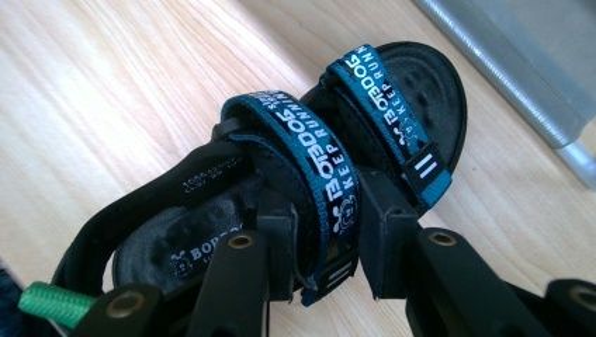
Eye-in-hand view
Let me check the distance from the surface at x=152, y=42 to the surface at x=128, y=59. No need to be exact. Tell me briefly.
Looks like 18 millimetres.
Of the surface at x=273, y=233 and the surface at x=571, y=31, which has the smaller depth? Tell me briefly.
That would be the surface at x=273, y=233.
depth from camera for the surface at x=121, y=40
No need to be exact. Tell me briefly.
Estimated at 192 millimetres.
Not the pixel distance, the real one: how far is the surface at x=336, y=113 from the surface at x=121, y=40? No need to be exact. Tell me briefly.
They're about 159 millimetres apart.
